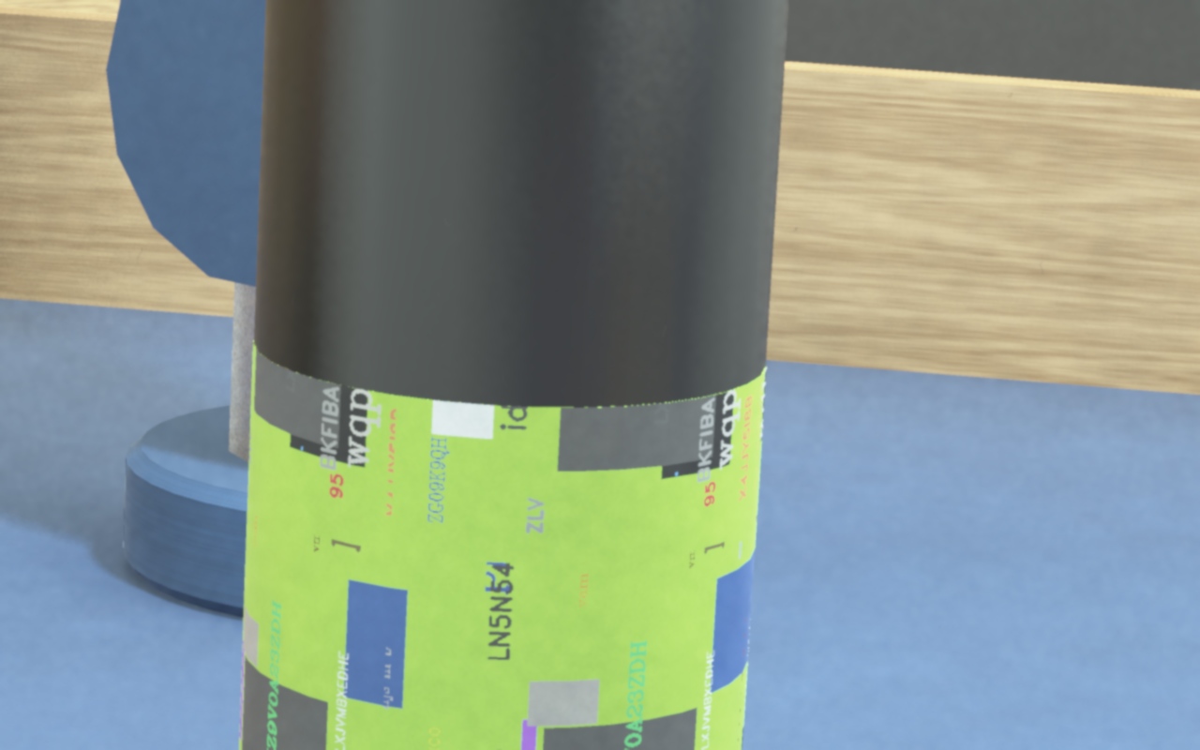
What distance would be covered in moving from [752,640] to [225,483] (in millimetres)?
150

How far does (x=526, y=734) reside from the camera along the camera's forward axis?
648 mm

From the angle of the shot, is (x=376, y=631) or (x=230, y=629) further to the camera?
(x=230, y=629)

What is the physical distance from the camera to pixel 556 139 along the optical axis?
62.8cm

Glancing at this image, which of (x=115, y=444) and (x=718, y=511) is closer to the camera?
(x=718, y=511)

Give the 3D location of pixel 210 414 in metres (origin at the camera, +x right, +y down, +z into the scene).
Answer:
(-0.114, 0.012, 1.153)

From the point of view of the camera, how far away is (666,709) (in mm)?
659

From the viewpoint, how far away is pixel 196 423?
1142 millimetres

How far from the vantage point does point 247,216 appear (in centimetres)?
106.0

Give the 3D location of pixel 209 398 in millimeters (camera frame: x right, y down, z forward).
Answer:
(-132, 8, 1332)

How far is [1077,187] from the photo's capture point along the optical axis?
4.644ft

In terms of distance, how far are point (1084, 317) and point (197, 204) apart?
1.490 feet

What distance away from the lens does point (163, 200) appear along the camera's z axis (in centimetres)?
107.8

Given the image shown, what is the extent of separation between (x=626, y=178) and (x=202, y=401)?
0.710 meters

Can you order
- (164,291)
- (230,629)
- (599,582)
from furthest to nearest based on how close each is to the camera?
(164,291) > (230,629) > (599,582)

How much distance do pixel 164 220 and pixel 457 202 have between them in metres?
0.459

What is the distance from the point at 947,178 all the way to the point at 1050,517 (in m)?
0.222

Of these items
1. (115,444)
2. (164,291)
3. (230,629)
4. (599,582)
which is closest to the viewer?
(599,582)

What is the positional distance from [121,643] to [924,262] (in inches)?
18.55

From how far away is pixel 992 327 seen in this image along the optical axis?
143.0 centimetres

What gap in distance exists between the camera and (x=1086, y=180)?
141.5 cm

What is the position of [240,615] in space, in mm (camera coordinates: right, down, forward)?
(-98, 65, 1071)
